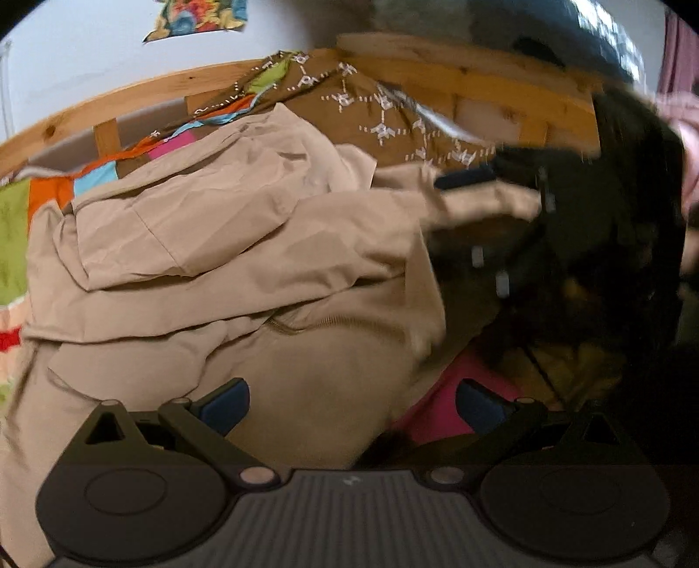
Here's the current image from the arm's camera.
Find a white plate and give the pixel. white plate not visible
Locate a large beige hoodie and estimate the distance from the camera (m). (x=245, y=245), 0.306 m
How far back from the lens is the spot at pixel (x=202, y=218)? 0.283 m
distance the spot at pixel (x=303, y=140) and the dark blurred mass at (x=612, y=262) 0.403 m
